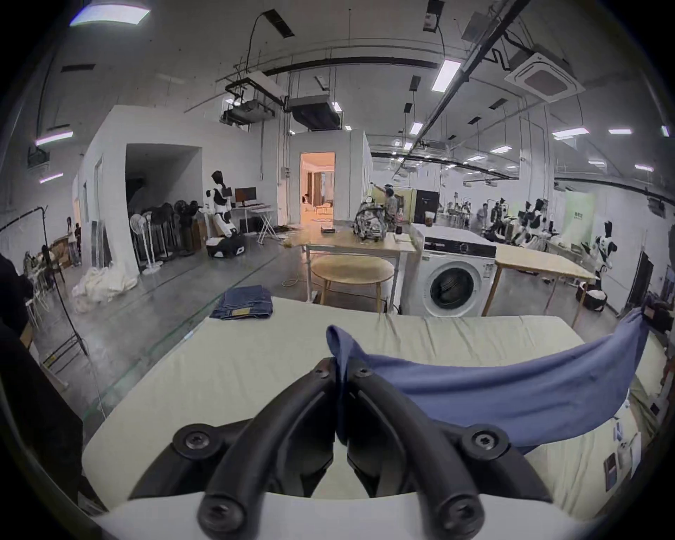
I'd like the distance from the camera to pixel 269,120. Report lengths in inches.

183.4 inches.

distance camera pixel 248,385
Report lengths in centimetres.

48.7 centimetres.

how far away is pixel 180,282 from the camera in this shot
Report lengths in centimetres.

236.8 centimetres.

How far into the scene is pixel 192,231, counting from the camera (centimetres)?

362.1 centimetres.

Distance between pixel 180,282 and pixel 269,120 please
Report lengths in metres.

5.177 metres.

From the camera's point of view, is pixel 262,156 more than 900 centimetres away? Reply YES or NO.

NO.

